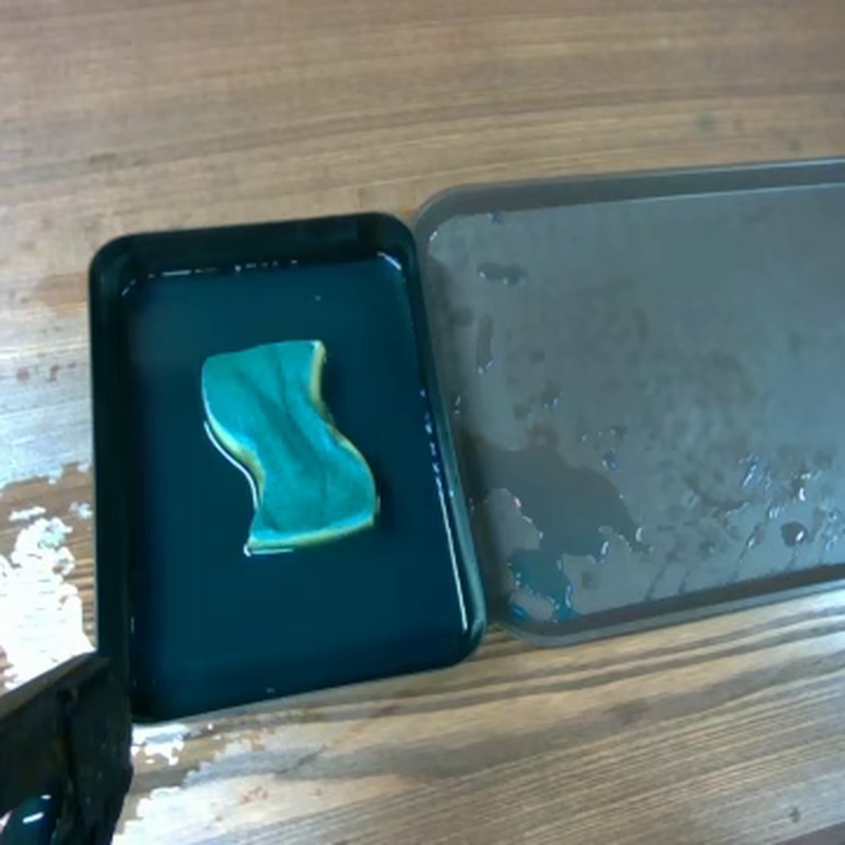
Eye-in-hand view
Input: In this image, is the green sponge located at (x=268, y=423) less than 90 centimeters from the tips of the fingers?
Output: yes
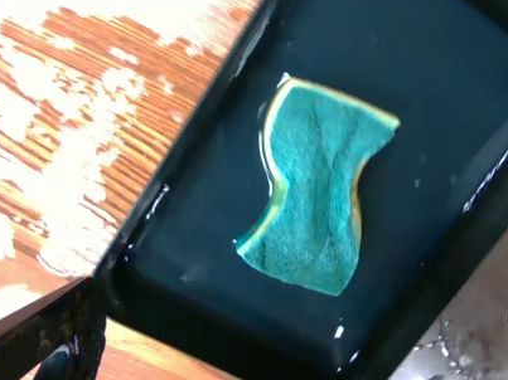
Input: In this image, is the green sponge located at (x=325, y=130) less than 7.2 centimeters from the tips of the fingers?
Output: no
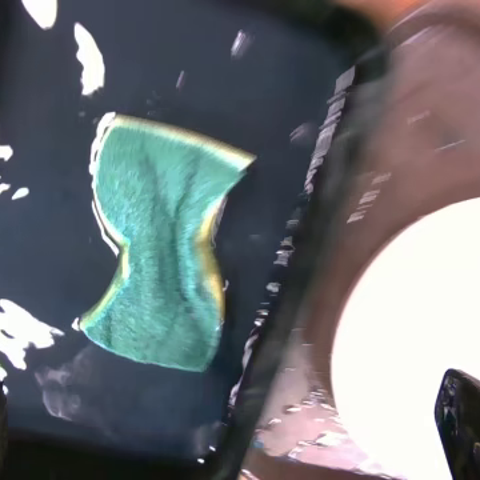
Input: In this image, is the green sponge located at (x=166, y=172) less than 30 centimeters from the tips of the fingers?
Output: yes
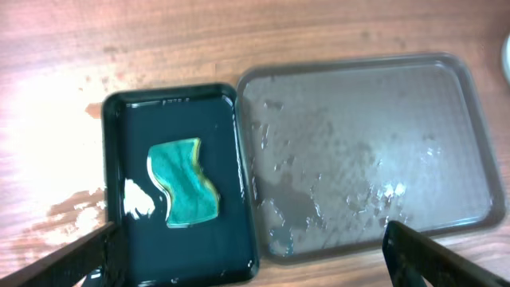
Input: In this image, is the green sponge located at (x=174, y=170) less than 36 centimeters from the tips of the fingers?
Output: yes
